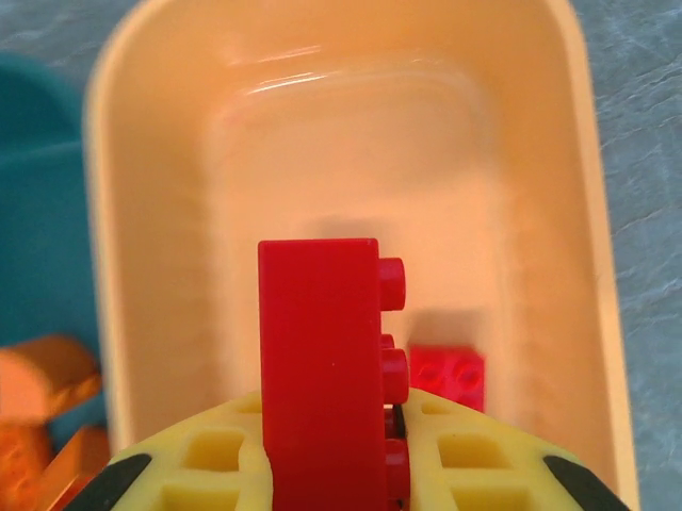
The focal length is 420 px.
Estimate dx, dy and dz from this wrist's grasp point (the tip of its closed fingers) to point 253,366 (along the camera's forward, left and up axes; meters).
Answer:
(0.107, 0.045, -0.020)

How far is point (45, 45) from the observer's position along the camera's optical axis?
8.95 inches

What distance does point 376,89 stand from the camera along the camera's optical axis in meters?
0.193

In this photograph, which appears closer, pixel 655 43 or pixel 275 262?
pixel 275 262

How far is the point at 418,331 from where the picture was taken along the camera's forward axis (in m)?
0.191

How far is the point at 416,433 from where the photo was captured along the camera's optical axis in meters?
0.069

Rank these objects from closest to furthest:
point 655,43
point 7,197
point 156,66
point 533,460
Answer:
point 533,460, point 156,66, point 655,43, point 7,197

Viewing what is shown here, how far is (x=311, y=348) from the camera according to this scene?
62 millimetres

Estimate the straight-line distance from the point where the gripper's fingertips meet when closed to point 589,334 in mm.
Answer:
89

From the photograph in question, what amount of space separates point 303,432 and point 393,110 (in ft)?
0.535

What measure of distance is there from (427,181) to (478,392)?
0.093m

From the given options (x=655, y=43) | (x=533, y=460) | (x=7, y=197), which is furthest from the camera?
(x=7, y=197)

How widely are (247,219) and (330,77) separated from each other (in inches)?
3.06

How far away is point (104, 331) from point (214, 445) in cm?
9.9

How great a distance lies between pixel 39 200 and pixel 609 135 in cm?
28.7

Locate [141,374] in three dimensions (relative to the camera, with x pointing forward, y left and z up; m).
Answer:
(0.148, 0.073, -0.044)

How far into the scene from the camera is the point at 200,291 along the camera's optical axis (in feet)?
0.614

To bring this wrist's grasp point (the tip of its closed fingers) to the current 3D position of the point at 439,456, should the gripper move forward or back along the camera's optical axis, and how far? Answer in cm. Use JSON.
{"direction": "back", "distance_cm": 2.6}

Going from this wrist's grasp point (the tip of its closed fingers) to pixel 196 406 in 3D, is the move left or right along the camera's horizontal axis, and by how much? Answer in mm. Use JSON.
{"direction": "left", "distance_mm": 62}

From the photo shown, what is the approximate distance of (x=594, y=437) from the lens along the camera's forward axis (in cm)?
13.5

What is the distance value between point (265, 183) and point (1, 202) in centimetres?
15.5

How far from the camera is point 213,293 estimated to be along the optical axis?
0.195 metres

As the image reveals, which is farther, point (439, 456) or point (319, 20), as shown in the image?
point (319, 20)

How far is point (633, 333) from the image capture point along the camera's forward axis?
0.180 m

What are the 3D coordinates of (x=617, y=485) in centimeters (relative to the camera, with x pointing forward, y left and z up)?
(12.2, -8.0, -6.9)

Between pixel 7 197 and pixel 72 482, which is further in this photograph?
pixel 7 197

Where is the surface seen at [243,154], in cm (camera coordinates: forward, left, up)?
(20.1, 4.9, 4.7)
